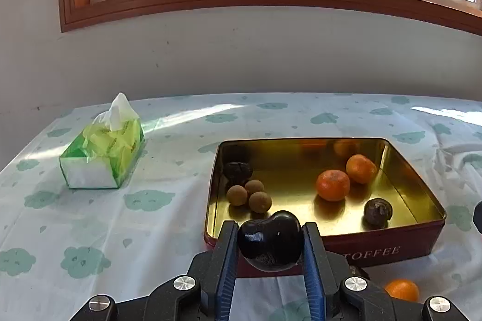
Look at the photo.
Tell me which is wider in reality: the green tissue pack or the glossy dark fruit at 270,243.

green tissue pack

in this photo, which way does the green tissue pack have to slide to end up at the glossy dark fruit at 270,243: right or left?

right

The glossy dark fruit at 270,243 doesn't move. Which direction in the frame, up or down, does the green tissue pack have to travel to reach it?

down

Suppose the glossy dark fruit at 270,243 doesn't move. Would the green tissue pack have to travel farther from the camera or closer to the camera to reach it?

closer

